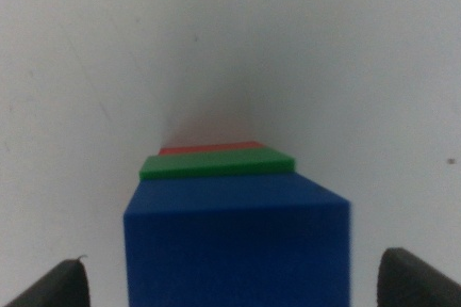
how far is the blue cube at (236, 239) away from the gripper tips 2.2 cm.
